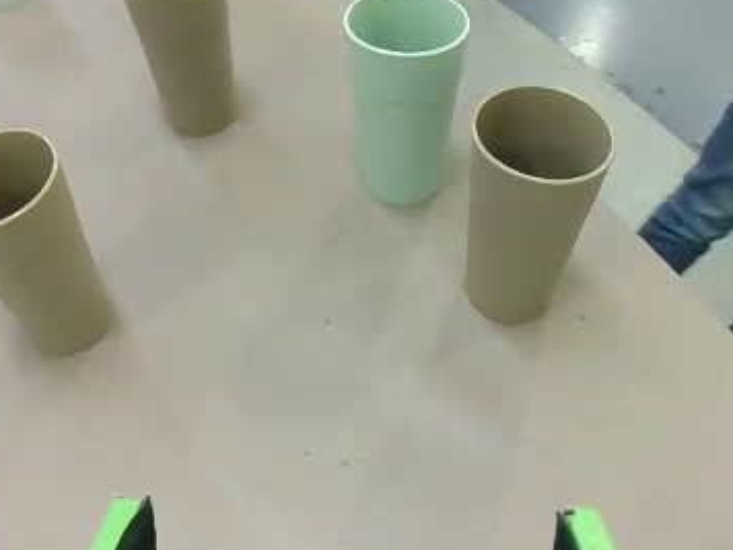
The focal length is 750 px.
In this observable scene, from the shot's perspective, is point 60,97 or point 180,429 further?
point 60,97

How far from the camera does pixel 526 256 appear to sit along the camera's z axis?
0.462 meters

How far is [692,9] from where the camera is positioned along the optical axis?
2362 mm

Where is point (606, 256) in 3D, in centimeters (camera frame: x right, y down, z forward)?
(19.3, -1.5, 57.0)

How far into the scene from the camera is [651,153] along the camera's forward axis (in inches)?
75.34

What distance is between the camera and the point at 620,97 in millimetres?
2050

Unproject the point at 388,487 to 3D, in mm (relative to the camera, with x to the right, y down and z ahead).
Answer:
(15, 136, 460)

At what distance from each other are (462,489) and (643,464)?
0.417ft

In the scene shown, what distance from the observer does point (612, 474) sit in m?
0.461

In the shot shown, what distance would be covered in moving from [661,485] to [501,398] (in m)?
0.127

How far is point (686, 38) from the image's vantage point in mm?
2253

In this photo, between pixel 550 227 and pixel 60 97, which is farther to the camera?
pixel 60 97

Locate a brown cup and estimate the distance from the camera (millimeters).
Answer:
(536,200), 414 millimeters

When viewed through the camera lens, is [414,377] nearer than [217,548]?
No

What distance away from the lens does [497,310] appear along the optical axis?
52.1 centimetres

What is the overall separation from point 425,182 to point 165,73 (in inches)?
9.36

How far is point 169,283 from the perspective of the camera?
1.823 ft

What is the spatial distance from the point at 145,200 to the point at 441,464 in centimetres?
33.5
